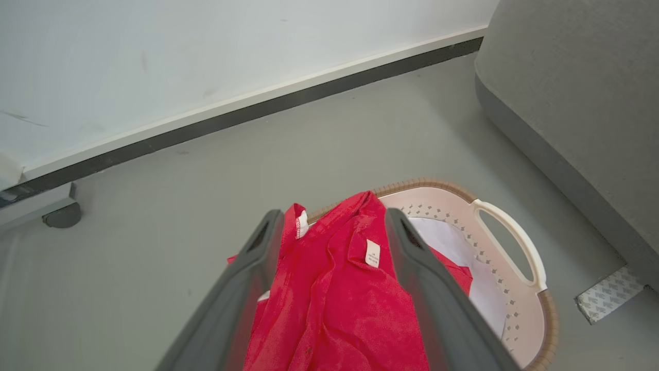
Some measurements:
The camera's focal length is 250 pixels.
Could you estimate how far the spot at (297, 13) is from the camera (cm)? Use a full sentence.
From the viewpoint of this photo, the spot at (297, 13) is 48.7cm away.
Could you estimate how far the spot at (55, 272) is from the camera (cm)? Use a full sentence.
From the viewpoint of this photo, the spot at (55, 272) is 46.9cm away.
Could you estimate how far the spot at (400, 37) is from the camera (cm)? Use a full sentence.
From the viewpoint of this photo, the spot at (400, 37) is 60.4cm away.
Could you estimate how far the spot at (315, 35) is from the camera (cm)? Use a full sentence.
From the viewpoint of this photo, the spot at (315, 35) is 53.1cm away.
